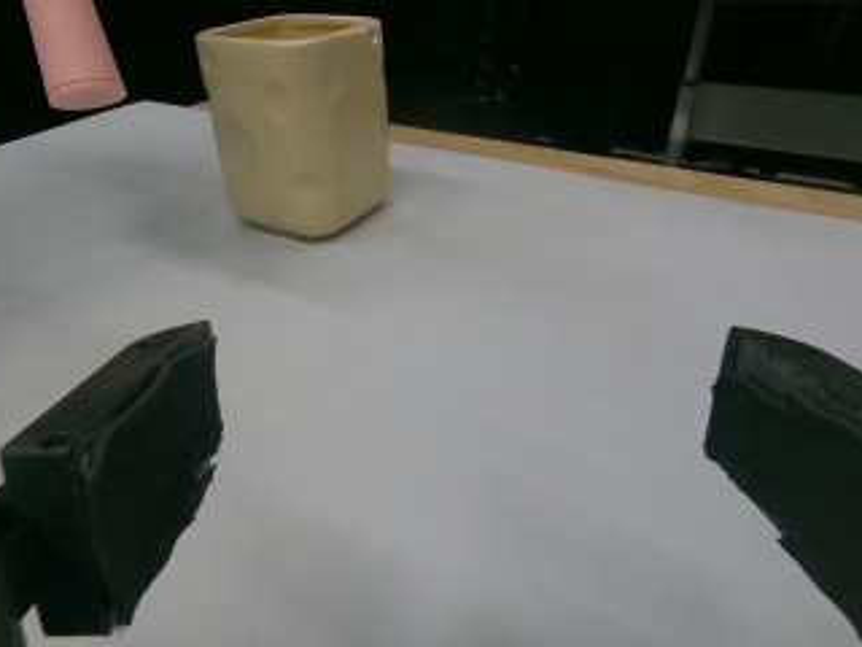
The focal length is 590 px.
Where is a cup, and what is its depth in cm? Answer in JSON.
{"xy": [292, 66], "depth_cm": 28.6}
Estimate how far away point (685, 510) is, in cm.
18.7
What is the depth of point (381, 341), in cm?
26.8
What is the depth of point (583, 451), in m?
0.209
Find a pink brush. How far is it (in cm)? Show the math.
Pixel: (68, 36)
Edge pixels: (38, 60), (106, 43)
Span in pixels = √((106 - 38)² + (60 - 43)²) = 70 px
True span ≈ 2.9 cm
Distance from the camera = focal length · true span / span in pixels = 590 · 2.9 / 70 = 24.4 cm
